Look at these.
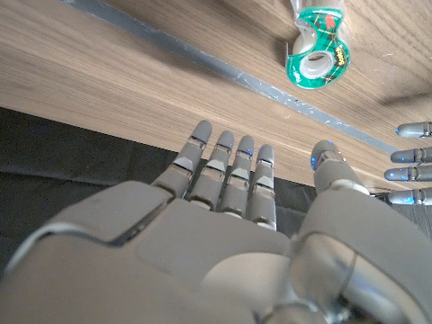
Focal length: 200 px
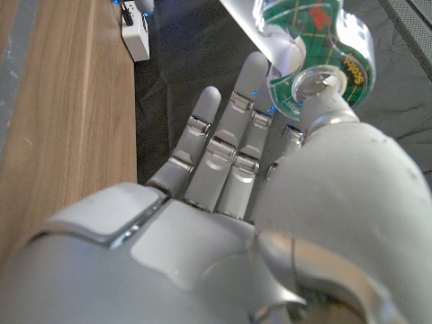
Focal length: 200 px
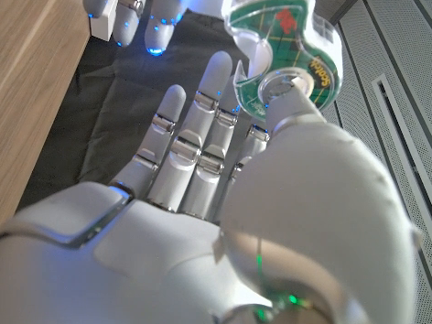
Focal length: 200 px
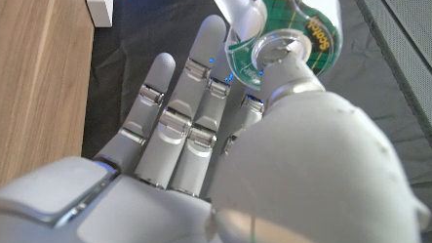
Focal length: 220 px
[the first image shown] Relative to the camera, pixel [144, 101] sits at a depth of 305 mm.
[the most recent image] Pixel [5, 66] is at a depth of 232 mm.
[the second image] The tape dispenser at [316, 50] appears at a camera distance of 83 mm.
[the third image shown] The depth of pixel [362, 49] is 1591 mm.
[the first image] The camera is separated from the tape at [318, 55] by 162 mm.
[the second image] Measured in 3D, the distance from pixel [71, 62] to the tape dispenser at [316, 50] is 361 mm.
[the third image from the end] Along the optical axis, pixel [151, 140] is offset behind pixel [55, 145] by 269 mm.
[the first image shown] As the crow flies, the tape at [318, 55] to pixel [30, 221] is 480 mm.
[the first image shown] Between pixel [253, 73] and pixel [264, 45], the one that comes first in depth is pixel [264, 45].
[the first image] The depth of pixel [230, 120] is 313 mm.
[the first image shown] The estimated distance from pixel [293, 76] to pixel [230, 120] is 138 mm.
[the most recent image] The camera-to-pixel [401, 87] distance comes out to 651 mm.
